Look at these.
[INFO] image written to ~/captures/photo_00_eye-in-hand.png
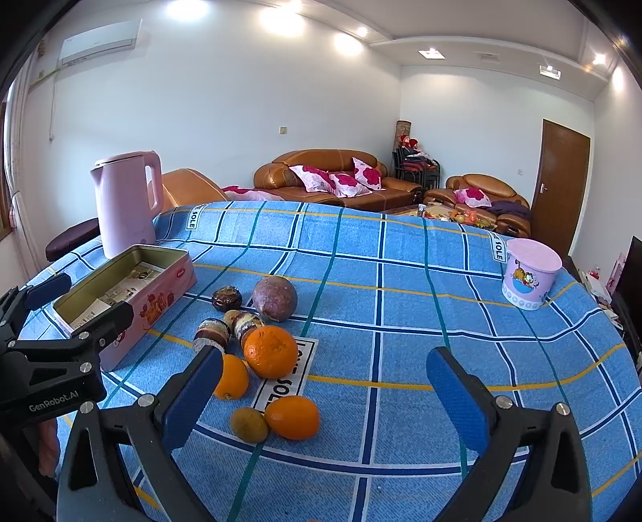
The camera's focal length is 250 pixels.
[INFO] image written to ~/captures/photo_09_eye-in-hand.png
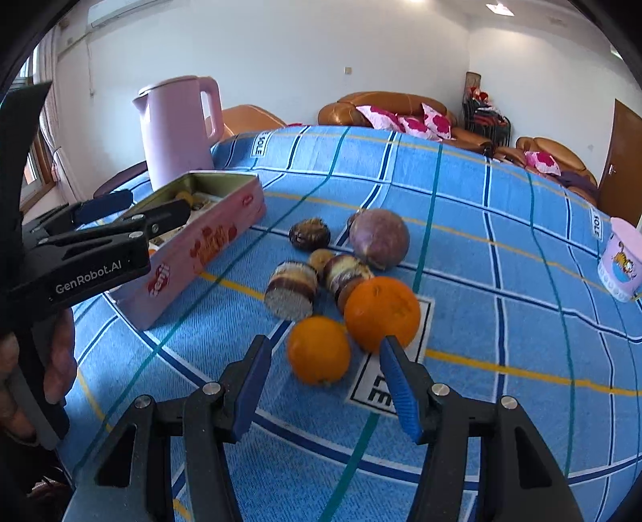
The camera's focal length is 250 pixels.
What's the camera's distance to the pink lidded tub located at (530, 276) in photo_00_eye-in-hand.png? 26.6 centimetres
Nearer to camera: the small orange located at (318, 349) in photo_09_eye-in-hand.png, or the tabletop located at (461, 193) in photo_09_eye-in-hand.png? The small orange
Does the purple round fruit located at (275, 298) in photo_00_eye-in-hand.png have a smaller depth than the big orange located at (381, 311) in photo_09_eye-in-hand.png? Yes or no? No
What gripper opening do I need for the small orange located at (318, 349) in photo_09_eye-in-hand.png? 3.5 centimetres
